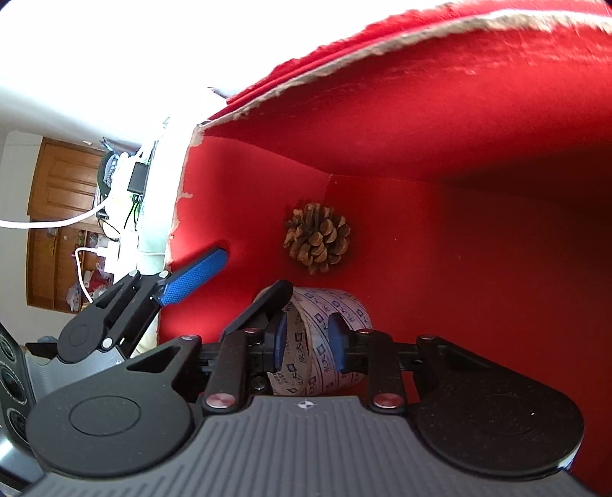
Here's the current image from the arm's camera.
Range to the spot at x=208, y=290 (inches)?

8.4 inches from the camera.

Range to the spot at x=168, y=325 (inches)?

7.3 inches from the camera.

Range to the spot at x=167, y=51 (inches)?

9.6 inches from the camera.

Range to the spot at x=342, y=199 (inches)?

9.1 inches from the camera.

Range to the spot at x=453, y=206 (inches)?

6.3 inches from the camera.

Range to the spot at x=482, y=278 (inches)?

5.6 inches from the camera.

